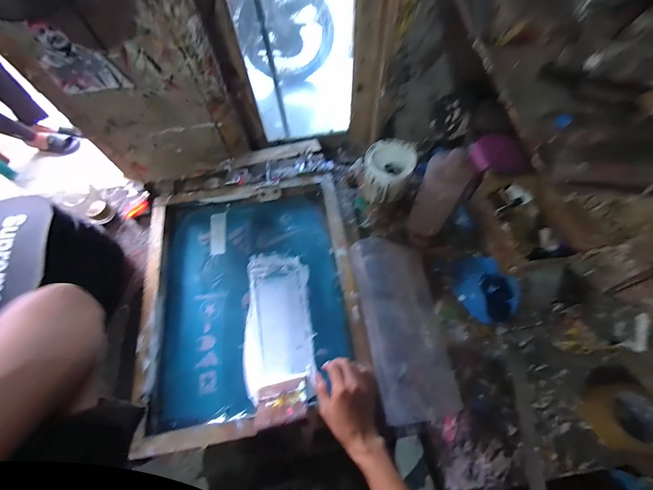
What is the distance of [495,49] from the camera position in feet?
1.177

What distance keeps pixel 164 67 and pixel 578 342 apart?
100.2cm

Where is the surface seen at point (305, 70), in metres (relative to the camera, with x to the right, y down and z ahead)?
(-0.134, -1.090, 1.783)

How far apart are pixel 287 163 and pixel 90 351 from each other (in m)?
0.651

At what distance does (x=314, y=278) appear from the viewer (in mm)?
662

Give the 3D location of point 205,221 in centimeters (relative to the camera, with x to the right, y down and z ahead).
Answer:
(-30.9, -6.0, 73.0)

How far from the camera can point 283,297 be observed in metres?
0.643

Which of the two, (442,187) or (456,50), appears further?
(456,50)

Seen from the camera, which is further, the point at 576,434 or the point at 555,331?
the point at 555,331

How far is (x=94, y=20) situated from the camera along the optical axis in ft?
1.644

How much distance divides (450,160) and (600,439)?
1.773 ft

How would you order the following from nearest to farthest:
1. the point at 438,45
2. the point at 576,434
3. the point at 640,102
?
the point at 640,102 → the point at 576,434 → the point at 438,45

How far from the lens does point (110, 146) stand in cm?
75.2

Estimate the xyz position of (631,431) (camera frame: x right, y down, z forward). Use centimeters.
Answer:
(50.9, 31.1, 47.7)

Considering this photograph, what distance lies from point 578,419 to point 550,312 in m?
0.190

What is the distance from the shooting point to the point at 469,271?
2.079 feet

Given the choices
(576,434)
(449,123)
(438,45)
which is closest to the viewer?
(576,434)

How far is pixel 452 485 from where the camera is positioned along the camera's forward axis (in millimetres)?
472

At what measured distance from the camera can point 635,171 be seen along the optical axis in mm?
268

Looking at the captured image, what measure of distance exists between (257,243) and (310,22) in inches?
59.09

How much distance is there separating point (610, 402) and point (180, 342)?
0.815 meters

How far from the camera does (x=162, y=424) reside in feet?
1.734

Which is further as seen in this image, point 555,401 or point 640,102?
point 555,401
